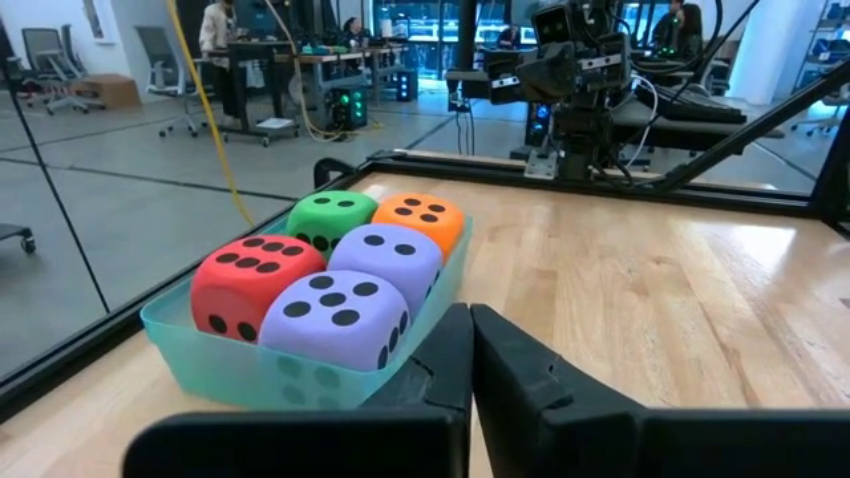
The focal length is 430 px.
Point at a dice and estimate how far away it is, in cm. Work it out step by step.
Location: (338, 318)
Edges: (276, 300), (403, 333)
Span in pixels = sqrt((403 - 276)^2 + (333 - 300)^2) = 131 px
Actual span ≈ 8.6 cm
Distance = focal length * actual span / span in pixels = 430 * 8.6 / 131 = 28.2 cm
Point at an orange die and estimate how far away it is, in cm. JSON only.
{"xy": [423, 213], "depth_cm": 40.7}
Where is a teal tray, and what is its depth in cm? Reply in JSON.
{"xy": [241, 373], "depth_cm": 27.5}
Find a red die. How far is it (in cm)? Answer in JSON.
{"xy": [246, 272], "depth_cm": 30.3}
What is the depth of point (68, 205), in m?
2.778
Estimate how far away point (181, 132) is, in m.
4.601
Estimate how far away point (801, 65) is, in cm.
487.0
